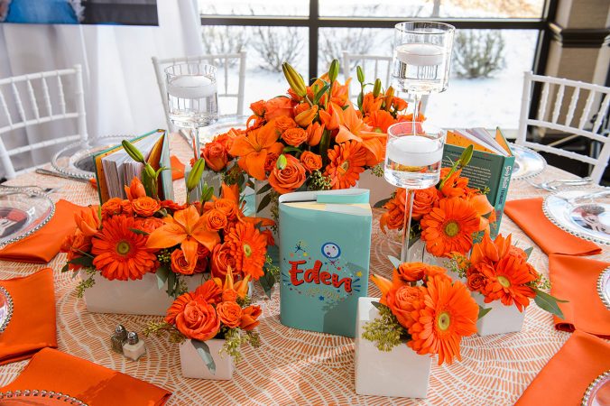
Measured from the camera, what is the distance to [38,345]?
1025mm

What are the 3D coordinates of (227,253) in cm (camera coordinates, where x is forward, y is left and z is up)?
(98, 13, -9)

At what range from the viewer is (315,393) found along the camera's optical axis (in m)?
0.95

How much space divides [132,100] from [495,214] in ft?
7.72

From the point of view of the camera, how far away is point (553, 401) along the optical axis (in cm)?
93

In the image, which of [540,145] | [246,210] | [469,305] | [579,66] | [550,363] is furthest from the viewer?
[579,66]

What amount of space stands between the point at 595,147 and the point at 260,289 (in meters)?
2.43

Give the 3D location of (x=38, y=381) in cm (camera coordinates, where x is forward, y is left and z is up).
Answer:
(95, 44, -29)

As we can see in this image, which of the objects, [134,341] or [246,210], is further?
[246,210]

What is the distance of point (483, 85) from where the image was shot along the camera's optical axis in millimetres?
3855

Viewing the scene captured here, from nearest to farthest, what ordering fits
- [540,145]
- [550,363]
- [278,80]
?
[550,363], [540,145], [278,80]

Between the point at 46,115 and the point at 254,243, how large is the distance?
2.44 meters

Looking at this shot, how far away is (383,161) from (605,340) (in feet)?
1.85

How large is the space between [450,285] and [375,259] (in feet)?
1.41

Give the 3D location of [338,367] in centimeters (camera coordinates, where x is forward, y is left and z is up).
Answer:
(100, -6, -28)

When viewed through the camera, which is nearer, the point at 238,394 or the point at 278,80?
the point at 238,394

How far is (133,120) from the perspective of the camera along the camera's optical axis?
3098 mm

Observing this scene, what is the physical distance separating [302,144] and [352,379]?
1.48 feet

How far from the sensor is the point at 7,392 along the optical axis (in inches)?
35.8

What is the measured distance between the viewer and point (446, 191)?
107 centimetres

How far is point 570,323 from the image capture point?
109cm

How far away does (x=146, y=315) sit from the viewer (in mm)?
1115
